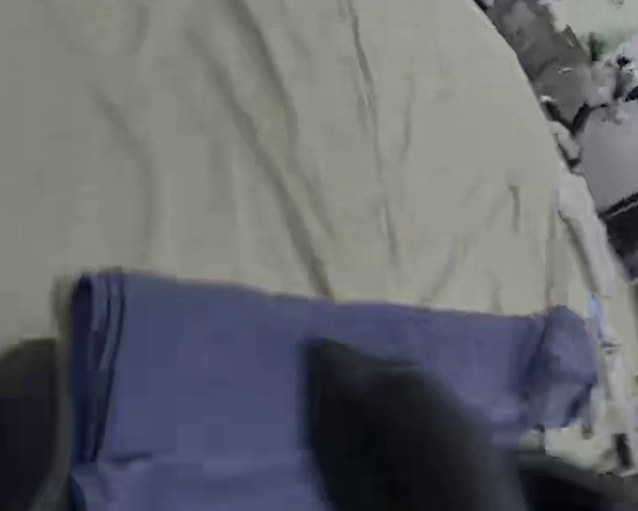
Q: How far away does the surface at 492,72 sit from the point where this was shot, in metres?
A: 0.910
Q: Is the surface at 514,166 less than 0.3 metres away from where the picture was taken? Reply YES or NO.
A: NO.
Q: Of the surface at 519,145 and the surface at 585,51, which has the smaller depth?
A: surface at 519,145
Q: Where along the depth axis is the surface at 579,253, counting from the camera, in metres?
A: 0.964
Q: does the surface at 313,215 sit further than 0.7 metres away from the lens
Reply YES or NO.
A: NO.
